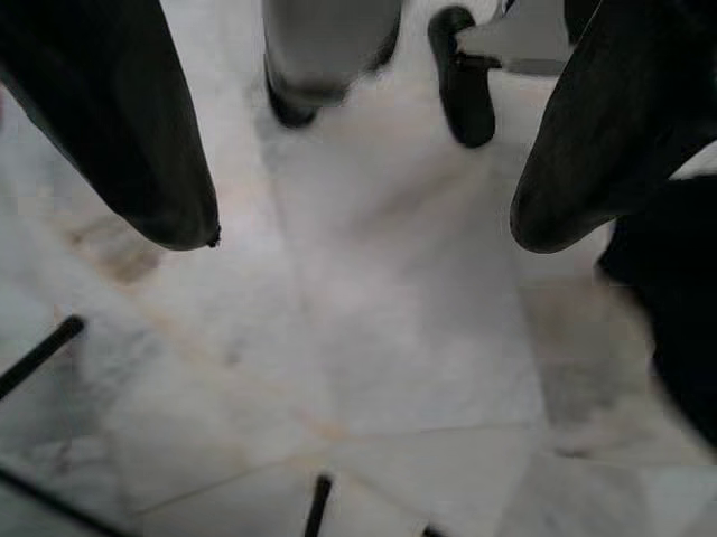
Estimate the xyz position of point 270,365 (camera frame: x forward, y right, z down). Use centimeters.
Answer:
(64.1, -12.3, 12.6)

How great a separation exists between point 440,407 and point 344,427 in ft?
0.491

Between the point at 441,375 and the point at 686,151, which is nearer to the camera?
the point at 686,151

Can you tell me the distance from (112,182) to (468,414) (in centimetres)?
69.1

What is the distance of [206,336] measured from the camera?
2.056 feet

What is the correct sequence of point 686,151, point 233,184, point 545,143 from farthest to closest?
1. point 233,184
2. point 545,143
3. point 686,151

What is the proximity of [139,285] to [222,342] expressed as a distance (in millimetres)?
137

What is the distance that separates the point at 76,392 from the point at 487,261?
0.614m

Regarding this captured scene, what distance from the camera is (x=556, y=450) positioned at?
723 millimetres

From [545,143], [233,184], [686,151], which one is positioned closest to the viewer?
[686,151]

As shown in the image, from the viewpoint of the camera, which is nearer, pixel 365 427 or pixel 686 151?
pixel 686 151

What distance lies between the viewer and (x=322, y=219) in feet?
2.029

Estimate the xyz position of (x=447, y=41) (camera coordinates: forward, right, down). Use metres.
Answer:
(0.576, 0.120, -0.309)

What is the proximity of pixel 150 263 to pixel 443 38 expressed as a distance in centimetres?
49.4

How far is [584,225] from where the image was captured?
83mm

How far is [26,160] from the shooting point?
0.575 meters

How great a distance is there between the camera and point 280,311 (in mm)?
631

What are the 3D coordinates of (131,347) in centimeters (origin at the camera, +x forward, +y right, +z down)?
(61.8, -31.2, 9.7)

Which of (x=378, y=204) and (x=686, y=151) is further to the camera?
(x=378, y=204)

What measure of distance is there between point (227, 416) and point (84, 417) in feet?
0.650

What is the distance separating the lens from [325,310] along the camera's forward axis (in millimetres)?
638

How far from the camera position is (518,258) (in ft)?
2.165

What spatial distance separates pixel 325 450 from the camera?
66.8 cm
